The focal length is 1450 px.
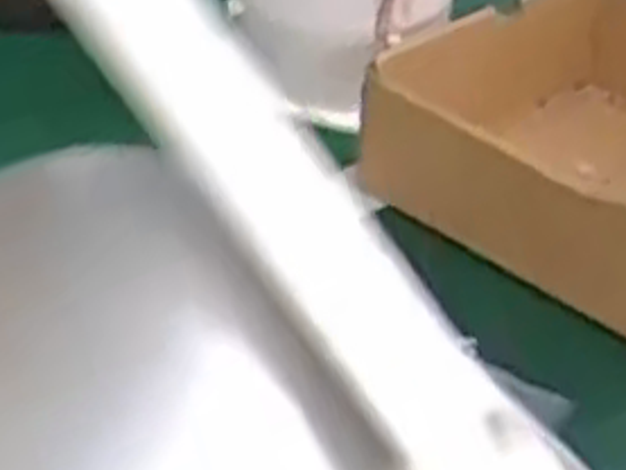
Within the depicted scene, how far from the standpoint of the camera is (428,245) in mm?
684

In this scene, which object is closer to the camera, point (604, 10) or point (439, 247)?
point (439, 247)

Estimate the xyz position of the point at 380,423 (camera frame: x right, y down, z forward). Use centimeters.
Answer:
(0.8, 2.2, 17.3)

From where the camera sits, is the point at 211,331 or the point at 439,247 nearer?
the point at 211,331

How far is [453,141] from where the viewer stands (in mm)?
664

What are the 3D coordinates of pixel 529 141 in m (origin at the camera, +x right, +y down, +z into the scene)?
(0.119, -0.051, 0.788)

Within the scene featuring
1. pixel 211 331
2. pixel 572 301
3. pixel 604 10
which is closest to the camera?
pixel 211 331

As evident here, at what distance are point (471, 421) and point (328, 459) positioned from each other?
1.9 cm

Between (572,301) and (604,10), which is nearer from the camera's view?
(572,301)

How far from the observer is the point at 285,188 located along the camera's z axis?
0.193 meters

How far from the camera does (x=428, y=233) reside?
2.286ft

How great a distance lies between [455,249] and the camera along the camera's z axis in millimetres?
682

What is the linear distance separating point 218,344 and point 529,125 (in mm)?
638

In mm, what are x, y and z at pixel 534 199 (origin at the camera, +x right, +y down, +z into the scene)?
(99, -16, 645)

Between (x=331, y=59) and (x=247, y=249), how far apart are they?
611mm

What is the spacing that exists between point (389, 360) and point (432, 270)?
0.491 metres

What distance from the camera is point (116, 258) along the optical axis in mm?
191

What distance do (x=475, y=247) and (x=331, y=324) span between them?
0.509m

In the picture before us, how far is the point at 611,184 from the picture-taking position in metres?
0.745

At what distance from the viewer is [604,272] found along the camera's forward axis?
63.6cm

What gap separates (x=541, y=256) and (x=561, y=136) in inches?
6.07

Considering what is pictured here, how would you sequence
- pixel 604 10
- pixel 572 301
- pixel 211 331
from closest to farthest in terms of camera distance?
pixel 211 331, pixel 572 301, pixel 604 10

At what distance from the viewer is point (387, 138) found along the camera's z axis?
27.40 inches
